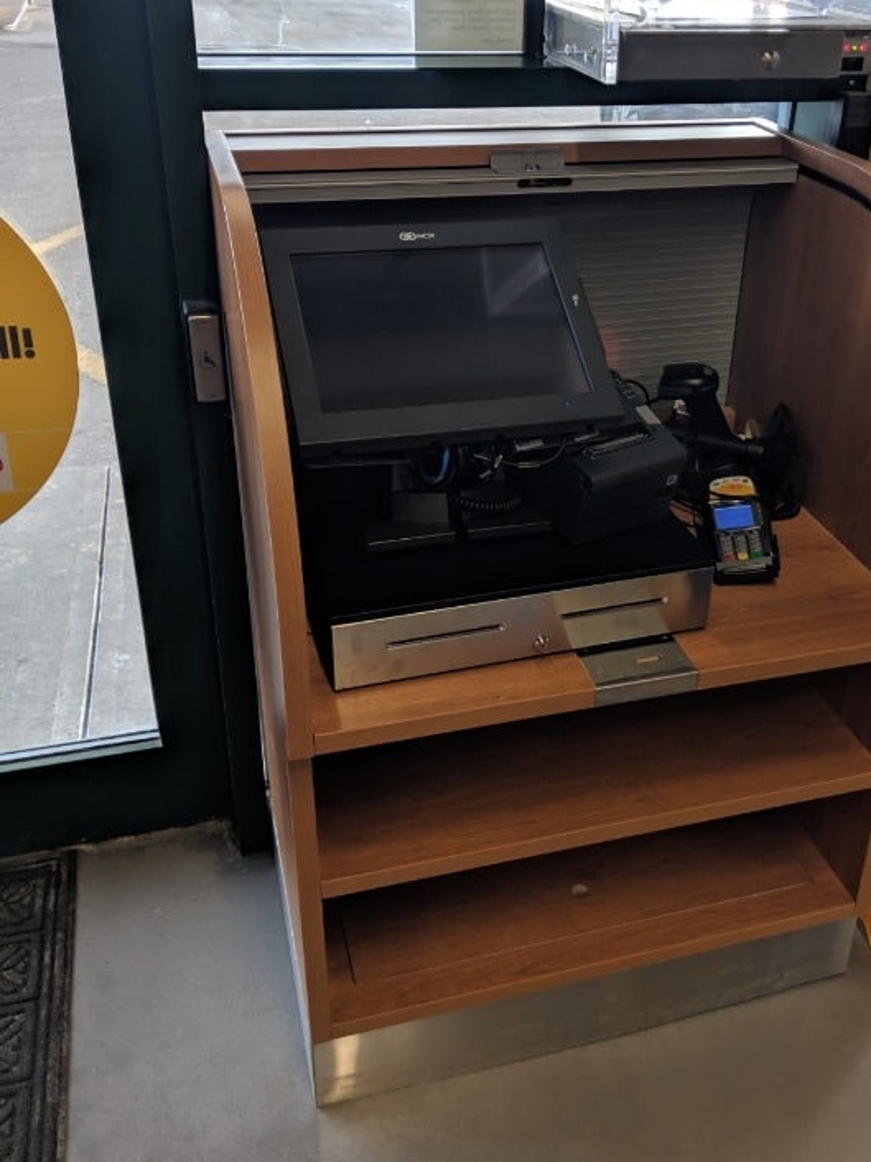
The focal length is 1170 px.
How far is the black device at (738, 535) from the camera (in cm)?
162.4
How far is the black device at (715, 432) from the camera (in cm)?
180.1
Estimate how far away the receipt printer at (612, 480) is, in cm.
147.6
